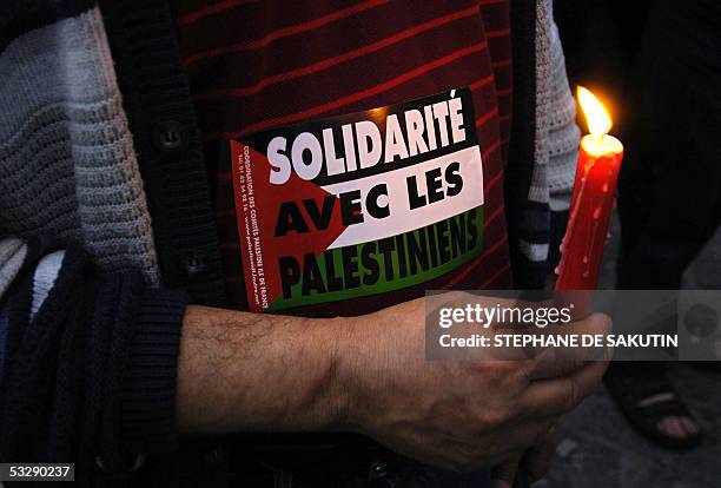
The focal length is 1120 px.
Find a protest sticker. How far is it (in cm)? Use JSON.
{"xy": [359, 202], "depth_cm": 62.8}
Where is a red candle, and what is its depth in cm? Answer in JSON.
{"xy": [589, 199], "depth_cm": 52.0}
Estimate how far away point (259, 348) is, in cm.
60.3
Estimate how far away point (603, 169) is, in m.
0.511
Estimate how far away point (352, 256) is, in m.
0.636
